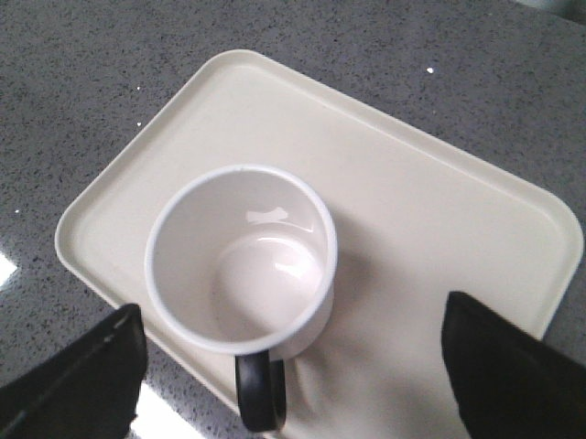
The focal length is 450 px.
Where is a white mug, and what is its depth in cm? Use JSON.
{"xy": [241, 260], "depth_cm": 30.8}
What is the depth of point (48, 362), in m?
0.085
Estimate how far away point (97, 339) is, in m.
0.092
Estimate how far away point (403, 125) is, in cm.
32.9
